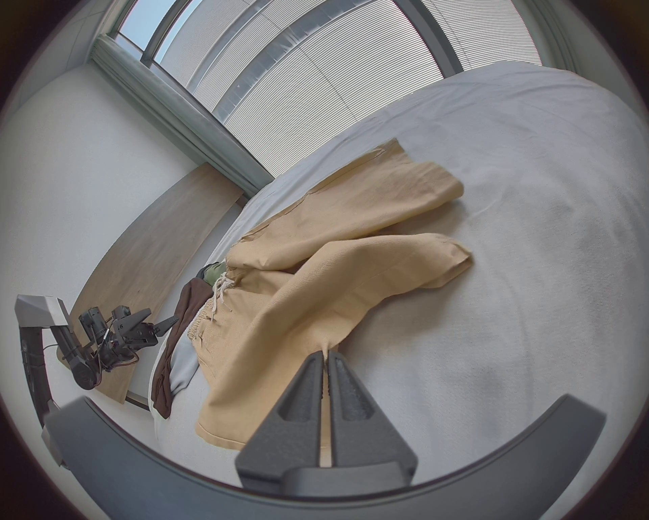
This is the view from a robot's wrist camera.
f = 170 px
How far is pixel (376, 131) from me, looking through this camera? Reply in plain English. 43.6 cm from the camera.
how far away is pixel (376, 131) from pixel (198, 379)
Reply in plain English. 75.3 cm or so.
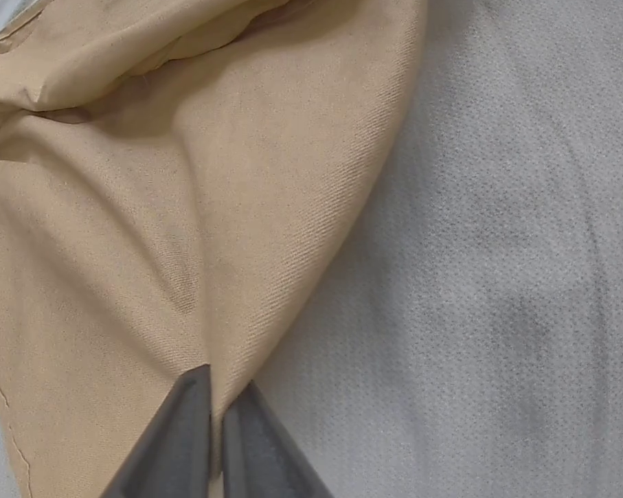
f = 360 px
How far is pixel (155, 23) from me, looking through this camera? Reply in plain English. 11.8 cm from the camera.
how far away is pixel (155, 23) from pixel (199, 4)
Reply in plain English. 2.2 cm or so.
